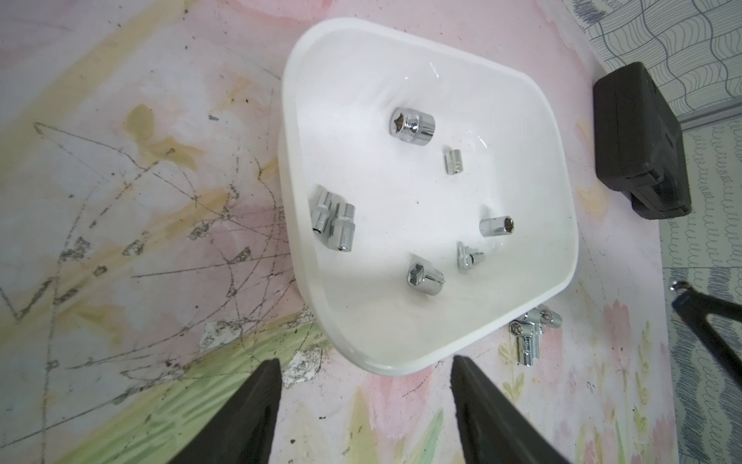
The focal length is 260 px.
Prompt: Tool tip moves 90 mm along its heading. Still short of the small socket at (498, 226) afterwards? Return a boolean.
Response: True

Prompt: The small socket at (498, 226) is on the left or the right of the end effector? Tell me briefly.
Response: Easy: right.

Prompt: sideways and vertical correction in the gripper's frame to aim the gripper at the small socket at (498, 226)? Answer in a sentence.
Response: You'd move 127 mm to the right and 24 mm down.

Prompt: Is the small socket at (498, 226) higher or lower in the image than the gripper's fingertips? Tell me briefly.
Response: The small socket at (498, 226) is higher in the image.

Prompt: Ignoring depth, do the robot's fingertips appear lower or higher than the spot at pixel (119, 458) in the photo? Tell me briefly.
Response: The robot's fingertips are higher in the photo.

